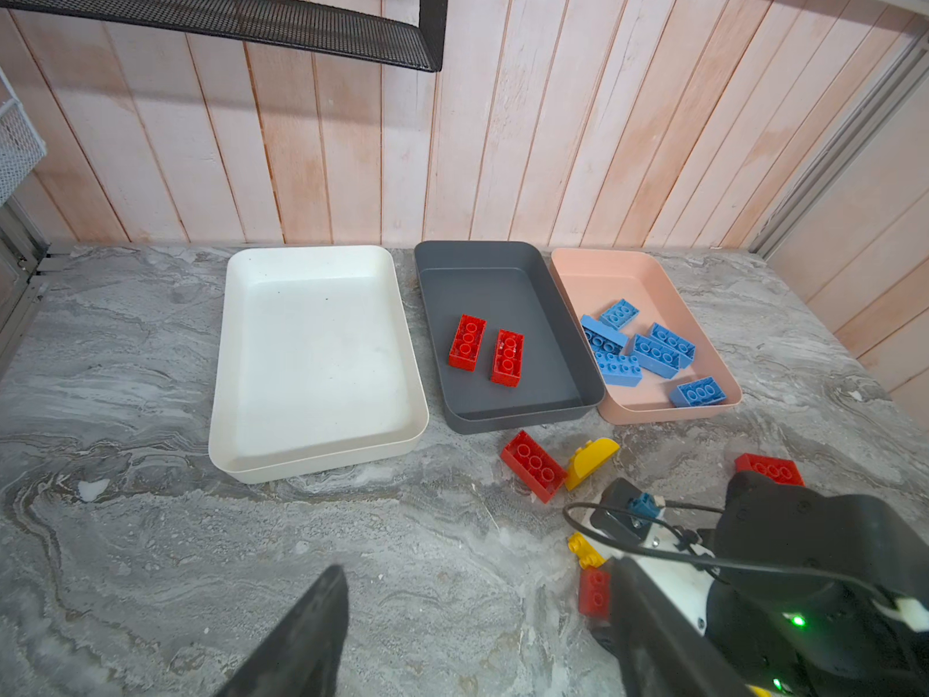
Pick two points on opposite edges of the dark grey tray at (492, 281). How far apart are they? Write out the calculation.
Physical span ~ 18.5 cm
Opposite edges: (432, 343), (572, 316)
Span in the image = sqrt((572 - 432)**2 + (343 - 316)**2) = 143 px
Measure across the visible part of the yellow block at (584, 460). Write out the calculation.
Physical span ~ 6.2 cm
Opposite edges: (567, 476), (610, 439)
Span in the image = sqrt((610 - 567)**2 + (476 - 439)**2) = 57 px
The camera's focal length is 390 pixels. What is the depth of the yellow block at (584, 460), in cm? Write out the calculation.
Distance from the camera = focal length * physical span / span in the image = 390 * 6.2 / 57 = 42.4 cm
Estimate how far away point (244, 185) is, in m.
0.506
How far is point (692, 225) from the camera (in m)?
0.749
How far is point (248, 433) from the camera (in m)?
0.376
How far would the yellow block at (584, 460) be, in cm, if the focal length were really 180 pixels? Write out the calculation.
Distance from the camera = focal length * physical span / span in the image = 180 * 6.2 / 57 = 19.6 cm
